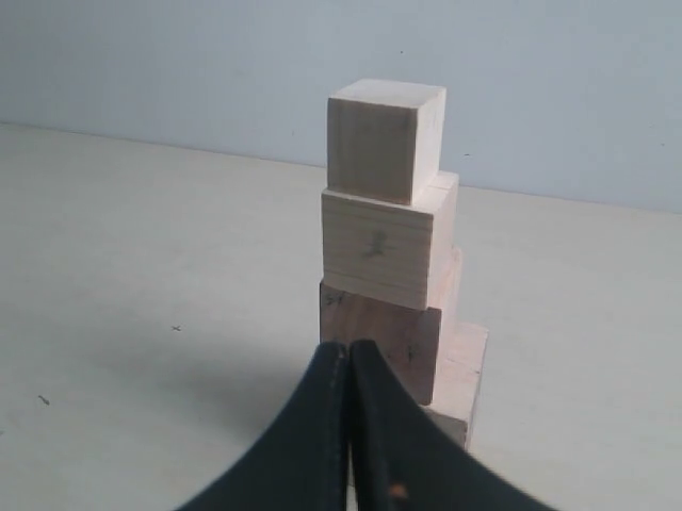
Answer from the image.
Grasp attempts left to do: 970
what is distance of the point at (65, 158) to the camera ~30.6 in
Estimate the camera's range to the point at (96, 54). ~30.9 in
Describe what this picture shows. A stack of pale blocks stands on a light, flat surface, with a dark gripper in front of it and a plain bluish-grey background behind.
The point at (262, 364) or the point at (255, 137): which one is nearer the camera? the point at (262, 364)
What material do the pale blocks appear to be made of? They appear to be made of wood.
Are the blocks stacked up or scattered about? The blocks are stacked up on top of one another.
Can you tell how far the tower @ (389, 257) is from the camera? ~8.9 in
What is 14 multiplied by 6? 14 multiplied by 6 is 84.
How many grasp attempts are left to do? There are 970 grasp attempts left to do.
